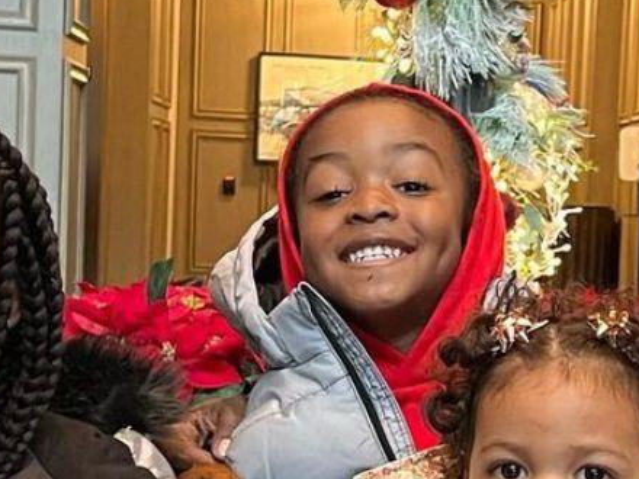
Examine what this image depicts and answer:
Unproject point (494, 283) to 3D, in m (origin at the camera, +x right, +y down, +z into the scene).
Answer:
(0.25, 0.06, 2.05)

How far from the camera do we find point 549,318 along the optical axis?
1594mm

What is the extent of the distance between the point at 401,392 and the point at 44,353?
1.83 feet

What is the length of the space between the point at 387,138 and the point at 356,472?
472 mm

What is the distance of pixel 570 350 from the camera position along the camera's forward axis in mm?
1531

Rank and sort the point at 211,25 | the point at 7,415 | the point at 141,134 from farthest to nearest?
the point at 211,25 → the point at 141,134 → the point at 7,415

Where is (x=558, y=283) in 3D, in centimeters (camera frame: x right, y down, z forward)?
(111, 21, 658)

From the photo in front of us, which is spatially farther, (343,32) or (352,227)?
(343,32)

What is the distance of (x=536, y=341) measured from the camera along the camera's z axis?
1.56 meters

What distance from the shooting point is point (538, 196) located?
326 cm

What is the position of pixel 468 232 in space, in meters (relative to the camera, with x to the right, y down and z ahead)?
(0.22, -0.01, 2.09)

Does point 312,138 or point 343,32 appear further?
point 343,32

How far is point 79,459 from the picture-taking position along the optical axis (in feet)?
5.14

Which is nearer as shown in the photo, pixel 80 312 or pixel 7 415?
pixel 7 415

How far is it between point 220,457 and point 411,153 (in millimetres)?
498

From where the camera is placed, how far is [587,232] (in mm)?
7502

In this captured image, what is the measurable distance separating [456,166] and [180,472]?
0.62 meters

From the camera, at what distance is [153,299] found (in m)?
2.37

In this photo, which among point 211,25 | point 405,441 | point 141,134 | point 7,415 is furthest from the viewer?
point 211,25

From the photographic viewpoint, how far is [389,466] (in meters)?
1.64

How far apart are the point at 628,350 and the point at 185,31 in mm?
8979

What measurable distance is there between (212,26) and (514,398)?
9090 mm

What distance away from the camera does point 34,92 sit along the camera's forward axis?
15.5 ft
